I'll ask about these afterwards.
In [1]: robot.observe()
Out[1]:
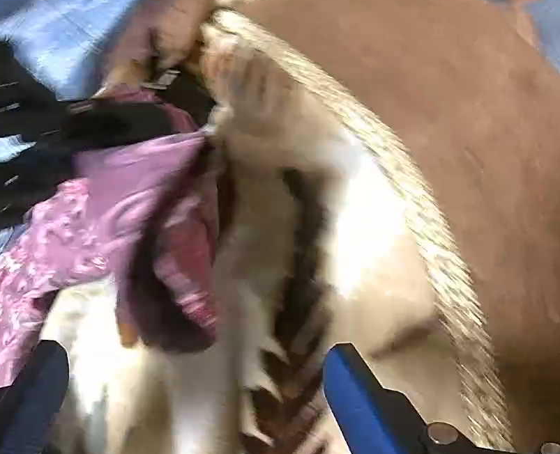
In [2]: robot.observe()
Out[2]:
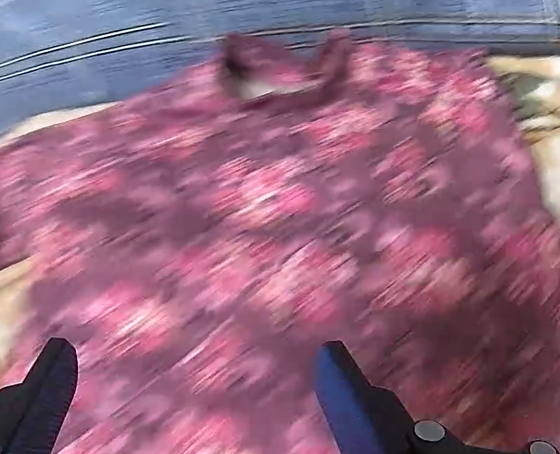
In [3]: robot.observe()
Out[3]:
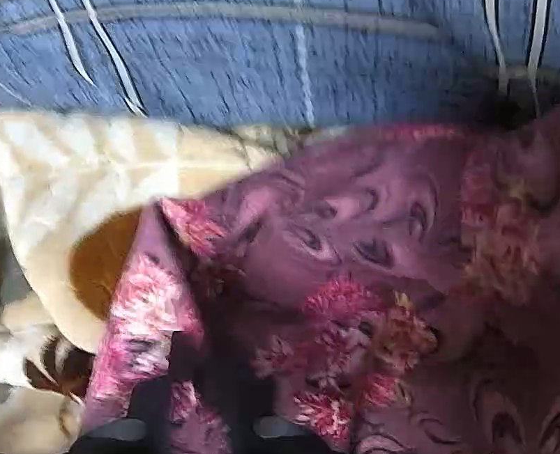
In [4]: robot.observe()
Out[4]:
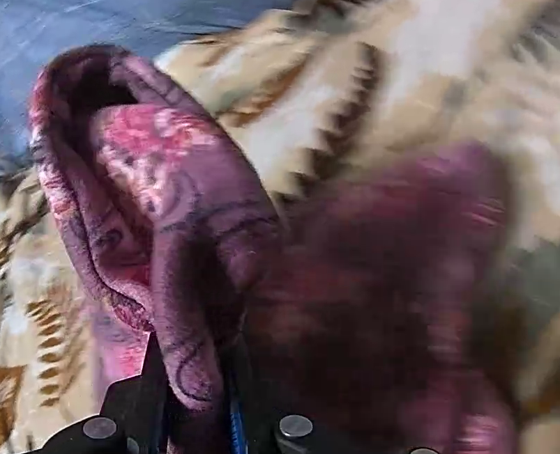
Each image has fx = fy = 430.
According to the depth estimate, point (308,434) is 3.0 in from the camera.
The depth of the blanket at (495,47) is 8.2 in.
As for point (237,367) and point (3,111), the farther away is point (3,111).
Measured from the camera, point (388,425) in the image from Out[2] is 3.3 in away.
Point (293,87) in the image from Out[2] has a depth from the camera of 13.2 in.
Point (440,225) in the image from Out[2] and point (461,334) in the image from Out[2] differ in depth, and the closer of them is point (461,334) in the image from Out[2].
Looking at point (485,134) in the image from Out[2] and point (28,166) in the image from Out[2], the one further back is point (28,166) in the image from Out[2].
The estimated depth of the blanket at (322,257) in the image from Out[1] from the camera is 7.7 in.
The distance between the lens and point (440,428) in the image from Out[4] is 5.5 in.
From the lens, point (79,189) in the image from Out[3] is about 6.9 in away.
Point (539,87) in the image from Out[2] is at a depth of 11.8 in.
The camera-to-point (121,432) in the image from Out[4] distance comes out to 2.8 in.
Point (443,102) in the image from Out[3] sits 5.1 in from the camera.
